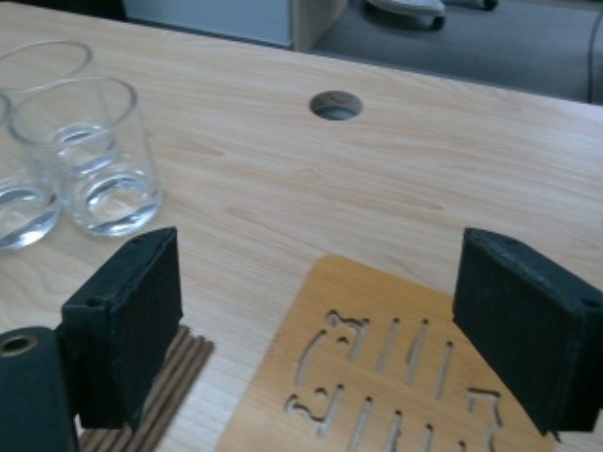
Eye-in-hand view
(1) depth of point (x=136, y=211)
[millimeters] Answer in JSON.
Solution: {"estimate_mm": 273}
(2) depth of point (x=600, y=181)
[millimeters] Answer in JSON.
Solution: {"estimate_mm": 313}
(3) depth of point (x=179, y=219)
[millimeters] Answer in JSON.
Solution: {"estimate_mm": 289}
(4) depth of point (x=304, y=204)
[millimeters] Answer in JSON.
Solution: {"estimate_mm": 298}
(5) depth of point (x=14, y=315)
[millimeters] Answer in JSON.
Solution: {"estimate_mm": 237}
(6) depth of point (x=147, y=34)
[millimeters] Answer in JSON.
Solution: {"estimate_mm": 490}
